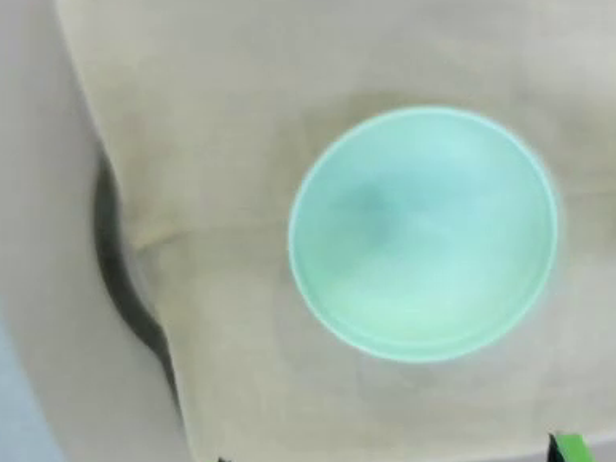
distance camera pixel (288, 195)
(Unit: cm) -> About 28.7 cm
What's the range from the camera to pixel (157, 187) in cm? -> About 28.2 cm
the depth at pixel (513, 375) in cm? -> About 30.8 cm
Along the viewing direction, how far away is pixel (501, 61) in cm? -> About 25.5 cm
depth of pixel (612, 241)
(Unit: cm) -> About 28.3 cm
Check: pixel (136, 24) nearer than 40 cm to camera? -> Yep
